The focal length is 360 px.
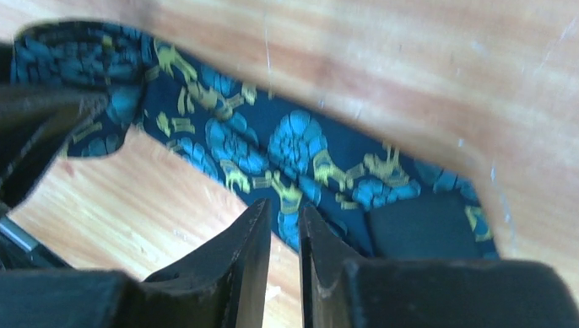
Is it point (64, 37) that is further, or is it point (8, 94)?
point (64, 37)

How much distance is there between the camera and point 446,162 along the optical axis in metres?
0.164

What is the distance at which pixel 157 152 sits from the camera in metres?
0.256

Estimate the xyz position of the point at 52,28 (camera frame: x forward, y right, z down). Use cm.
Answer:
(20.3, -13.2, -7.6)

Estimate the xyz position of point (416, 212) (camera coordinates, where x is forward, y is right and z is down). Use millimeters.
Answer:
(170, 60, 23)

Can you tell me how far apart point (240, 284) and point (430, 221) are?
0.376ft

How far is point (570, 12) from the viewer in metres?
0.127

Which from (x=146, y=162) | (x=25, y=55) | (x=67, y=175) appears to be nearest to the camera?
(x=25, y=55)

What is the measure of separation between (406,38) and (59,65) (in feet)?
0.567

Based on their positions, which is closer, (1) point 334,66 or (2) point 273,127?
(1) point 334,66

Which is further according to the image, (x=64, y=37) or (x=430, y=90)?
(x=64, y=37)

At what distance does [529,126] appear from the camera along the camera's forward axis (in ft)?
0.471

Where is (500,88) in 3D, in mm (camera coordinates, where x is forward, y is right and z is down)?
(145, 86, -31)

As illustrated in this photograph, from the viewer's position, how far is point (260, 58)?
194mm

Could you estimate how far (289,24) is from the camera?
18.1 cm

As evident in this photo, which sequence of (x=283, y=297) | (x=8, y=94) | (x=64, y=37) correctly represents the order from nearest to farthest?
(x=8, y=94)
(x=64, y=37)
(x=283, y=297)

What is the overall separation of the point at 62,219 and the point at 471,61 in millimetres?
368

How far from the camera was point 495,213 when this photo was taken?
0.523 ft

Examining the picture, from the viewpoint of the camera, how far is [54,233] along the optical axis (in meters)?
0.366

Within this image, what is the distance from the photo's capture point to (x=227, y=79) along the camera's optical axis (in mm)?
202

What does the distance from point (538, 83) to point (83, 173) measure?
1.063 feet

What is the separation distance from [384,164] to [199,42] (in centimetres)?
12.6

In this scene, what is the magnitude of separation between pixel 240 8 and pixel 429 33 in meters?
0.097
